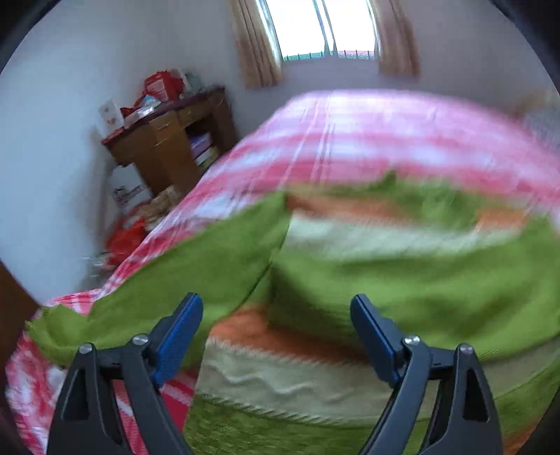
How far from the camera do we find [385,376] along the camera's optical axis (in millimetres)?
62

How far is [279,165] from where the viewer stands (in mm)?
333

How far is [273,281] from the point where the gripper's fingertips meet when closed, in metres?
0.029

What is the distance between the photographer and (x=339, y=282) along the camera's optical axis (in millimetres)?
158

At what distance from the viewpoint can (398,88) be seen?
1347 mm

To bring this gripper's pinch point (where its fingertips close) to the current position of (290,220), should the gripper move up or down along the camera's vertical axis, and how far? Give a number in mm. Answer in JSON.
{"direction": "up", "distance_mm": 52}

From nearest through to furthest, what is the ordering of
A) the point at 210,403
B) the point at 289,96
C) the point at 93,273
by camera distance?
1. the point at 210,403
2. the point at 93,273
3. the point at 289,96

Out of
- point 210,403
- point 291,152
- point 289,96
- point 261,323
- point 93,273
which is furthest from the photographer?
point 289,96

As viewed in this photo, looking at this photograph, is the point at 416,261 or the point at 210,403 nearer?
the point at 210,403

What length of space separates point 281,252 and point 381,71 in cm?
207.8

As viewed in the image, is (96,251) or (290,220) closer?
(290,220)

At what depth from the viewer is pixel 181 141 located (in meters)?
1.361

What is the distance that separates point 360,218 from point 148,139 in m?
1.442

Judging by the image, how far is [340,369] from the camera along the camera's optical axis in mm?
110

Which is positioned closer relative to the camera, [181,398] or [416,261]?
[181,398]

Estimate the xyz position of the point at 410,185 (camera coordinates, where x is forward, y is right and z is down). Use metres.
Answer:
(0.225, 0.173, -0.067)

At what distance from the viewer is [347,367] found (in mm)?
110

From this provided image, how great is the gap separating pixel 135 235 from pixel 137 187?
430 mm

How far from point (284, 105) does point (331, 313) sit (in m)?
2.147

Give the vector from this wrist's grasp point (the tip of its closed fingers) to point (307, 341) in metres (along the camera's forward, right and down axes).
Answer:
(-0.002, 0.023, 0.033)

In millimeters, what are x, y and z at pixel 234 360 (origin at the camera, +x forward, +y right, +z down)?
(120, -25, 78)

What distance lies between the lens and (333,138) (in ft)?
1.303

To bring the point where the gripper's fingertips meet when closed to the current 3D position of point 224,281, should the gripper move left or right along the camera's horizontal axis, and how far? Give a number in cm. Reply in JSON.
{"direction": "left", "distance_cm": 4.1}

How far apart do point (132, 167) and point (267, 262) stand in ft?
5.299

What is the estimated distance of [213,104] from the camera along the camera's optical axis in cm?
164.8

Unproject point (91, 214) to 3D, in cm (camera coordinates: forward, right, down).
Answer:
(117.9, -137.2, -18.4)

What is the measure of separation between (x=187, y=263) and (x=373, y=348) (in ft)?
0.594
